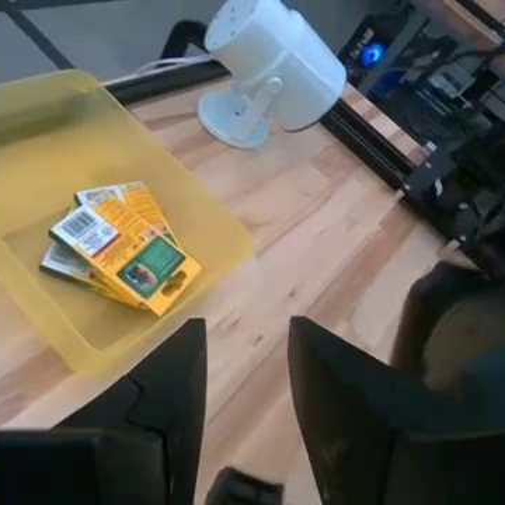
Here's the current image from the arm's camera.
Question: In the gripper's own coordinates, how far up or down is the yellow bin at pixel (x=25, y=140) from its approach axis?
Answer: 10 millimetres up

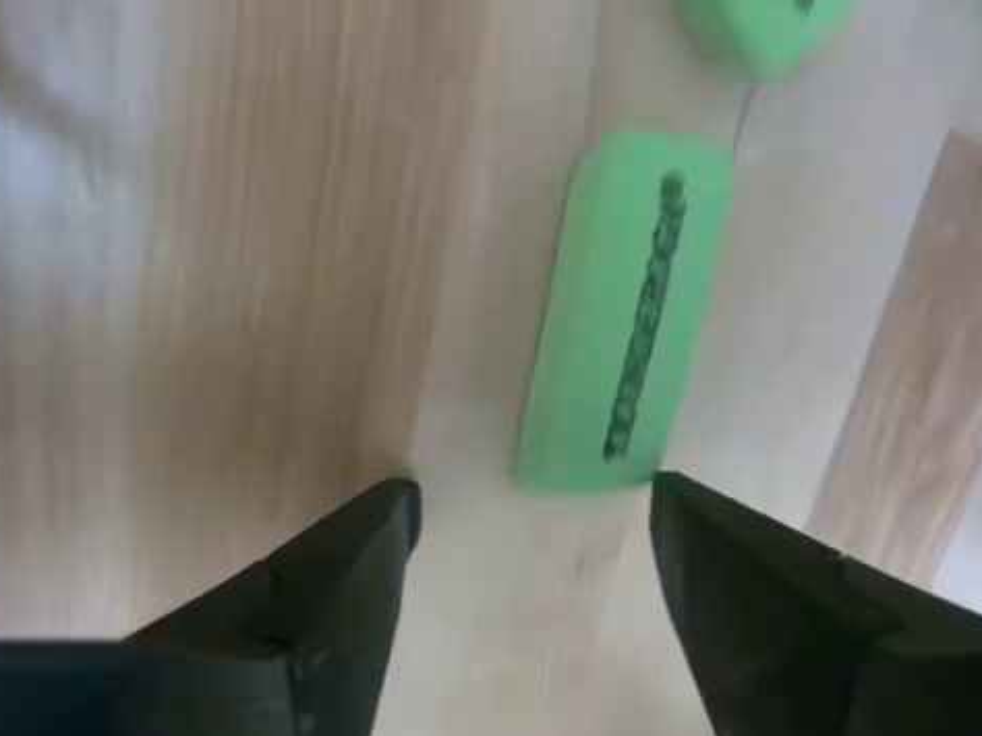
Question: In the gripper's own coordinates, how far up or down is the green Ticonderoga eraser at pixel (x=649, y=189) from its approach axis?
Answer: 48 millimetres up

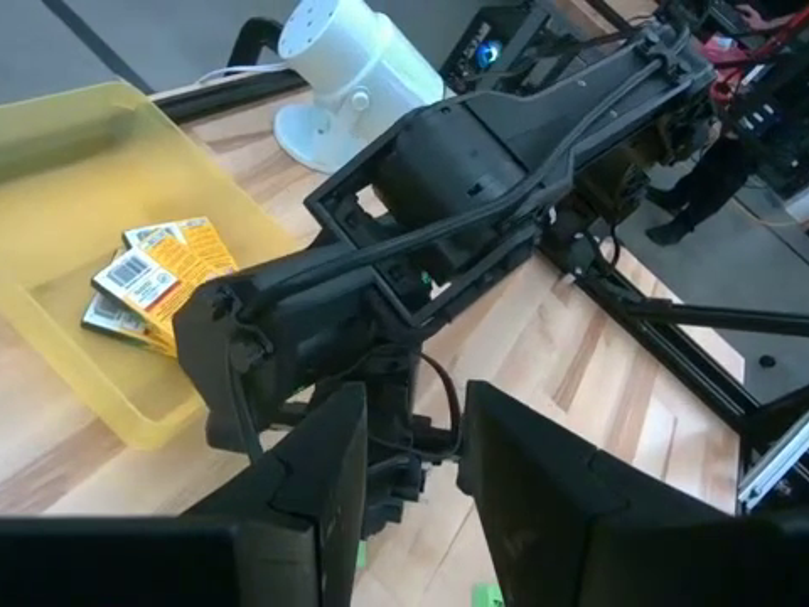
Question: In the gripper's own coordinates, how far up or down is the yellow bin at pixel (x=32, y=176) from its approach axis?
Answer: 8 millimetres up

